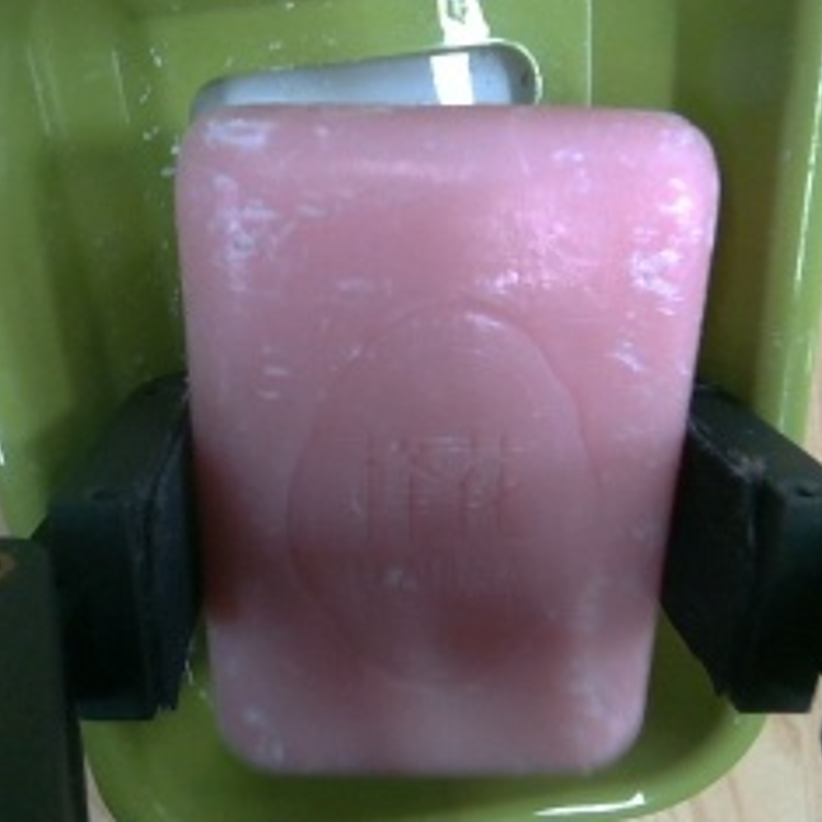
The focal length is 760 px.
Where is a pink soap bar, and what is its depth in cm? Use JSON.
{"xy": [445, 253], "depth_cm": 6.7}
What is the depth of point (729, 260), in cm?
9.0
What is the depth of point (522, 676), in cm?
8.1
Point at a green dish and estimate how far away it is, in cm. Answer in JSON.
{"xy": [29, 78], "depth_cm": 8.1}
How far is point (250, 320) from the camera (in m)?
0.070
